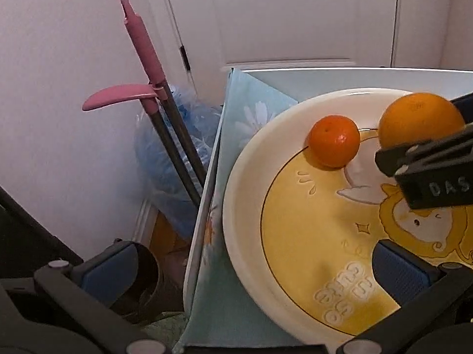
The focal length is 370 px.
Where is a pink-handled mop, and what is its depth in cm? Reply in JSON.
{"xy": [142, 52], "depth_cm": 40.2}
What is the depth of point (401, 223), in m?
0.230
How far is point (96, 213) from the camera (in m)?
0.883
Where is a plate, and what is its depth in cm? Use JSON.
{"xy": [248, 204], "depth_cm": 23.5}
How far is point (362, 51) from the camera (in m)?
1.248
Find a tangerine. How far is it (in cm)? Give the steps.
Position in the image: (334, 141)
Edge pixels: (314, 160), (353, 121)
Apparent span = √((353 − 314)² + (160 − 121)²) = 55 px
Physical span ≈ 3.9 cm
Distance = focal length × physical span ÷ apparent span = 370 × 3.9 ÷ 55 = 26.2 cm
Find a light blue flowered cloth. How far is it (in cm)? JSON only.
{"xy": [218, 288], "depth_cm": 20.2}
